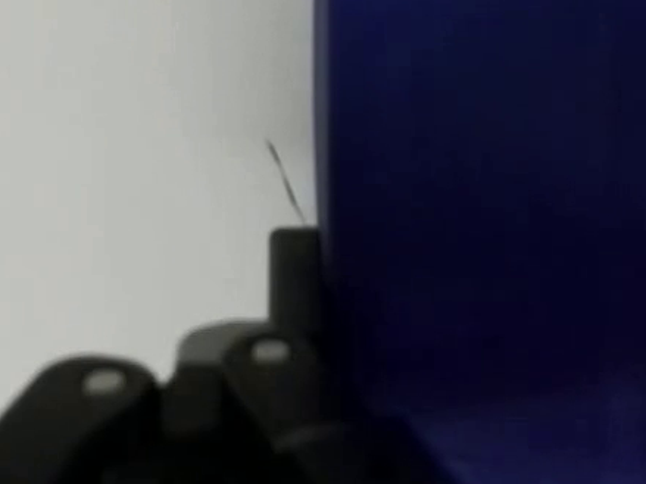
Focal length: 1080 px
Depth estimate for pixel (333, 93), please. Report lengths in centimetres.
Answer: Estimated at 13.9 centimetres.
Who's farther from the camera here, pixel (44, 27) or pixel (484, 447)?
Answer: Pixel (44, 27), I'd say.
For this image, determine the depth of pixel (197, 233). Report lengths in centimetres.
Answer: 20.2 centimetres, roughly.
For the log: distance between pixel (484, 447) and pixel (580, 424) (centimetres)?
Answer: 1.3 centimetres or so.
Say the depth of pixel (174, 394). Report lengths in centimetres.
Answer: About 12.3 centimetres.
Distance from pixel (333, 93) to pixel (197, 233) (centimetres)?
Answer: About 7.0 centimetres.
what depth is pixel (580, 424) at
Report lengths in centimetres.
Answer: Its depth is about 14.5 centimetres.
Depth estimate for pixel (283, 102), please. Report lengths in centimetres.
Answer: Looks like 19.5 centimetres.
